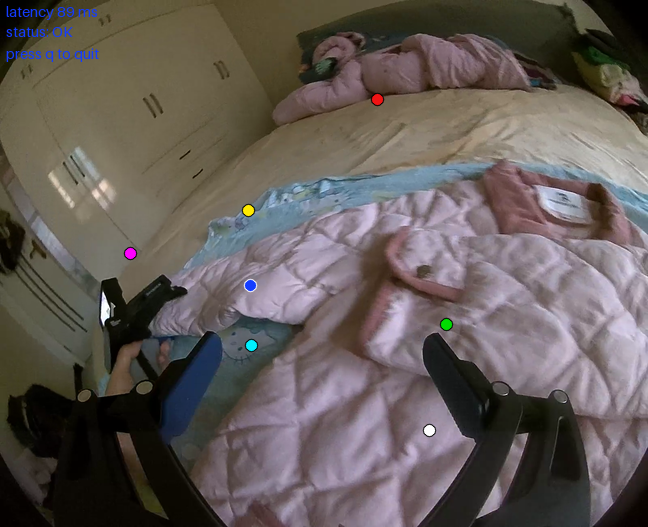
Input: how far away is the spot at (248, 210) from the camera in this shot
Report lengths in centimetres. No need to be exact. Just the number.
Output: 59
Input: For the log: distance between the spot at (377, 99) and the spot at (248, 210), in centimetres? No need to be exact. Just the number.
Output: 89
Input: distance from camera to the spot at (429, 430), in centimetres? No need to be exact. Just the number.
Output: 14
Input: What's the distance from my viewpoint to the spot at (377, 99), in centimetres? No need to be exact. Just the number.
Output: 98
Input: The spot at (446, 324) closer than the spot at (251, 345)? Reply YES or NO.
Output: YES
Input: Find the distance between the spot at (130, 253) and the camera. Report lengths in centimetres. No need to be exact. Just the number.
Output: 143
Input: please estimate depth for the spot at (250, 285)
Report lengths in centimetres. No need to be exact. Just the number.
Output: 27
